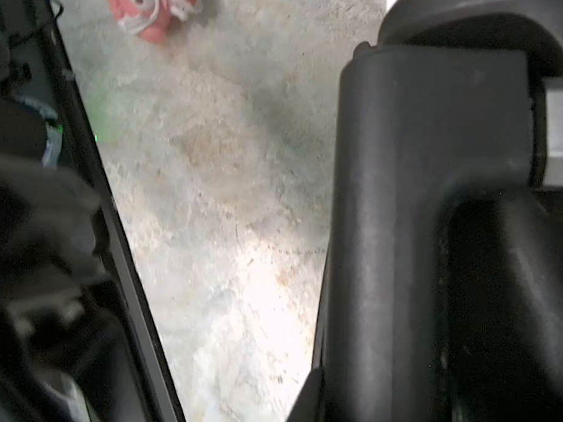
Prompt: How far back from the lens is the point at (234,24)?
a: 0.332 meters b: 0.466 meters
Response: a

Prompt: Estimate depth: the point at (227,363).
a: 0.951 meters b: 0.550 meters c: 0.318 meters
Response: c

Prompt: Which of the point at (439,420) and the point at (235,397) is the camera farther from?
a: the point at (439,420) b: the point at (235,397)
Response: b

Prompt: Find the distance between the point at (11,79) and the camera.
a: 0.207 meters b: 0.388 meters
Response: b

Prompt: How far from the camera would you say the point at (179,259) is?
a: 0.157 meters b: 0.338 meters c: 0.073 meters d: 0.034 meters
Response: b

Prompt: Where along the depth axis is the point at (419,32), counting from the camera?
a: 0.142 meters b: 0.079 meters
Response: b

